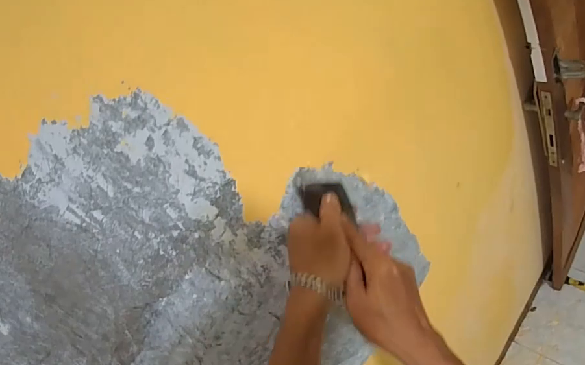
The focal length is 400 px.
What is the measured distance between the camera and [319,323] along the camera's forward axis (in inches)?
14.45

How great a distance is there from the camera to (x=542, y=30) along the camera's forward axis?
2.033 ft

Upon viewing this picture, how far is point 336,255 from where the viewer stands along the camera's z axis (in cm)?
38.9

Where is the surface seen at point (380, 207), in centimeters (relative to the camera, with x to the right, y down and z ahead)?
(12.6, 3.4, 56.3)

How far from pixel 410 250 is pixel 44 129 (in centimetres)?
55.5

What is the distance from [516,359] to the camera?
1.31 meters

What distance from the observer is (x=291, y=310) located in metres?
0.37

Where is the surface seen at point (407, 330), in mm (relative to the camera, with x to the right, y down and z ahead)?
(105, 134, 336)

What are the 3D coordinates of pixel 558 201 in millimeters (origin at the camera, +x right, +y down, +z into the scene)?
(759, 26, 965)

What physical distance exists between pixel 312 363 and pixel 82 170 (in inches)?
10.76

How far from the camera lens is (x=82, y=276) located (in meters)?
0.32

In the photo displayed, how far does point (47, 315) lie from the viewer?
301 millimetres

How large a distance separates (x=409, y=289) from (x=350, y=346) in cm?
29.0

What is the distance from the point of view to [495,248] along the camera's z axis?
0.94m

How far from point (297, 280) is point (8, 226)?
0.28 meters

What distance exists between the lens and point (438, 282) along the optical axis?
31.67 inches
